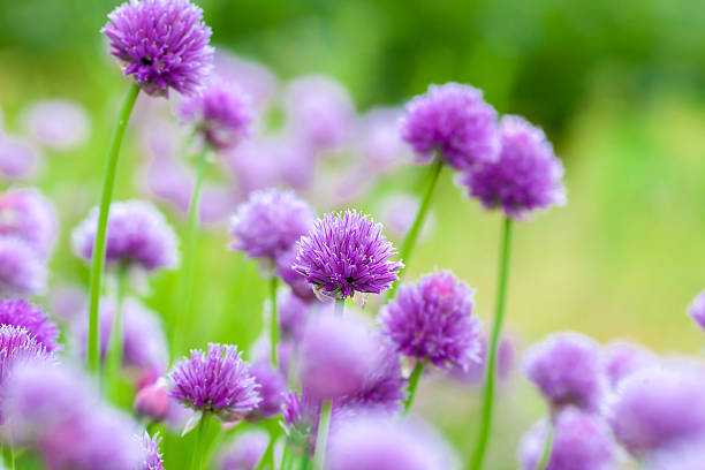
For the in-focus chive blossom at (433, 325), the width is 0.030 m.
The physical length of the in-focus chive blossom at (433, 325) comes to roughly 0.042 m.
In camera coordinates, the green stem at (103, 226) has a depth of 0.363 m.
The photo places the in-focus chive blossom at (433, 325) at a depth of 0.364 m.
